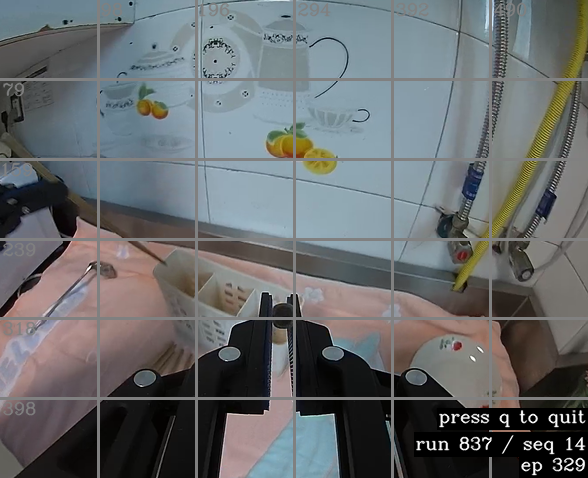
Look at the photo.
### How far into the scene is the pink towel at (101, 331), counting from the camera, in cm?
36.6

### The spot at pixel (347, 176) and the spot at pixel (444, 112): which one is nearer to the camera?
spot at pixel (444, 112)

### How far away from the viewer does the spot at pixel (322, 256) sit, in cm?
42.2

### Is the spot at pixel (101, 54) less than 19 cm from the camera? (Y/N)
N

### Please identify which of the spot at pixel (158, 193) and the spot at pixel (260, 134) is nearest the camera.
spot at pixel (260, 134)

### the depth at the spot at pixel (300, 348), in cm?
8.2

